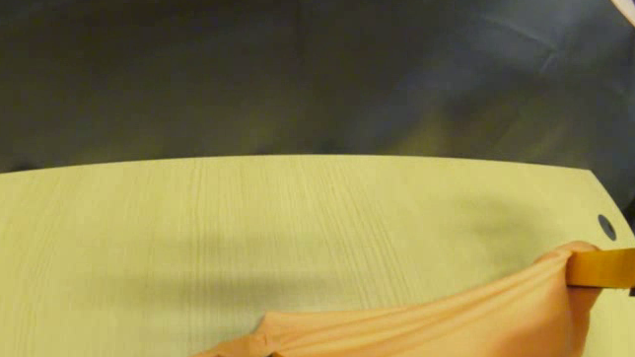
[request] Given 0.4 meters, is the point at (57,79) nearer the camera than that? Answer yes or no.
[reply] yes
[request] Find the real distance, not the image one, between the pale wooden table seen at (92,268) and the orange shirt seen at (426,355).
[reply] approximately 0.260 meters
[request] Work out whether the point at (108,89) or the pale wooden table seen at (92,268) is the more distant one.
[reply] the point at (108,89)
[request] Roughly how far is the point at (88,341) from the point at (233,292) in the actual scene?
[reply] approximately 0.113 meters
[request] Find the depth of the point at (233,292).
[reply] approximately 0.202 meters
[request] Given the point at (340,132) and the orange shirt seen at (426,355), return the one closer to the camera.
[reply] the orange shirt seen at (426,355)
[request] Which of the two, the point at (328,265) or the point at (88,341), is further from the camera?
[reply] the point at (328,265)
